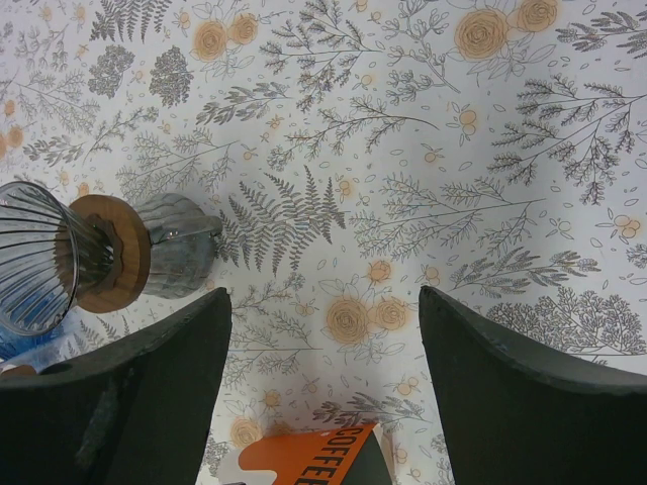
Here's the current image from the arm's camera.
Would you say the spot at (x=388, y=362) sits under 860 millimetres away from the camera? Answer: Yes.
Would you say the spot at (x=77, y=105) sits under 300 millimetres away from the camera? Answer: No.
Would you say the spot at (x=200, y=191) sits under 300 millimetres away from the camera? Answer: No.
Would you say the spot at (x=422, y=203) sits under 600 millimetres away from the camera? Answer: Yes.
Would you say the spot at (x=575, y=132) sits under 470 millimetres away from the camera? Answer: Yes.
Would you say the spot at (x=77, y=280) sits under 600 millimetres away from the camera? Answer: Yes.
i need the depth for the spot at (x=421, y=92) Answer: Roughly 332 millimetres.
